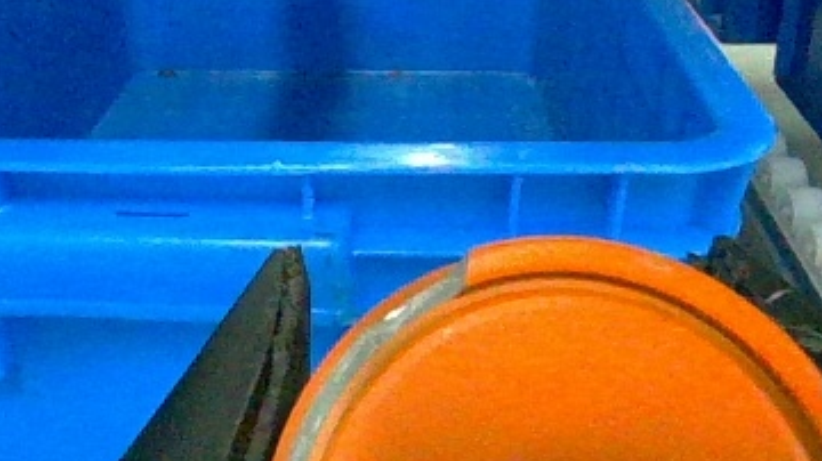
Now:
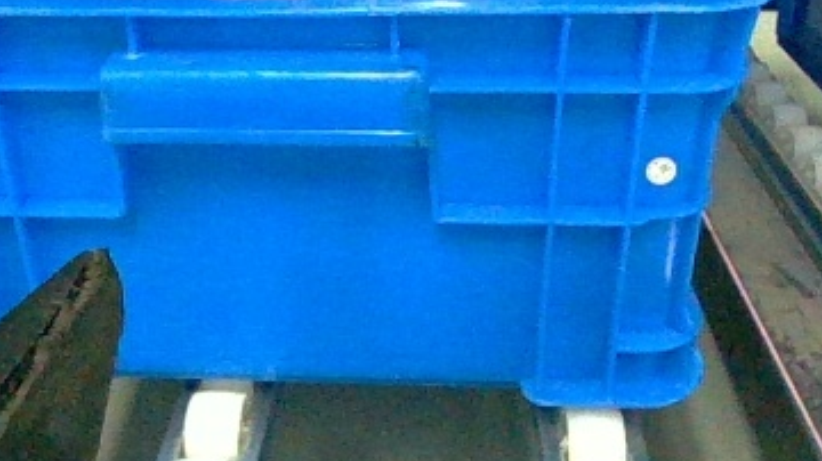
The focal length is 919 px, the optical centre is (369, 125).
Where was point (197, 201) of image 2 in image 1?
[86, 365]
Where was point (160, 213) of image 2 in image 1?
[45, 376]
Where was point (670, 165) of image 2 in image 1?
hidden
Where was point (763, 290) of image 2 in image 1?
hidden
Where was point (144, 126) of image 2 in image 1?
[9, 297]
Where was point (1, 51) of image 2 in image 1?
out of view
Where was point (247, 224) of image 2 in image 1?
[147, 389]
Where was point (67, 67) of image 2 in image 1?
out of view
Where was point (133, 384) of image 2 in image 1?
out of view
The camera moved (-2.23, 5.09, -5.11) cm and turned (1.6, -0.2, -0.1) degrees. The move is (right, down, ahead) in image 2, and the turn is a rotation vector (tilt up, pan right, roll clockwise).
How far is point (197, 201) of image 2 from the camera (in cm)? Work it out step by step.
Match in image 1: (86, 365)
Lens distortion: small
Corrected for the turn = (86, 365) rotated by (-1.6, 0.2, 0.1) degrees = (87, 392)
Parallax in y = 392 - 201 = 191 px
Pixels from centre = 392 - 125 = 267 px
Depth = (focal length × move down - pixels from centre × move ahead) / parallax = (919 × 5.09 - 267 × (-5.11)) / 191 = (4677.71 - (-1364.37)) / 191 = 6042.08 / 191 = 31.6 cm
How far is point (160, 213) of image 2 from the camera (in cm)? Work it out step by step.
Match in image 1: (45, 376)
Lens distortion: small
Corrected for the turn = (45, 376) rotated by (-1.6, 0.2, 0.1) degrees = (46, 403)
Parallax in y = 403 - 213 = 190 px
Pixels from centre = 403 - 125 = 278 px
Depth = (focal length × move down - pixels from centre × move ahead) / parallax = (919 × 5.09 - 278 × (-5.11)) / 190 = (4677.71 - (-1420.58)) / 190 = 6098.29 / 190 = 32.1 cm
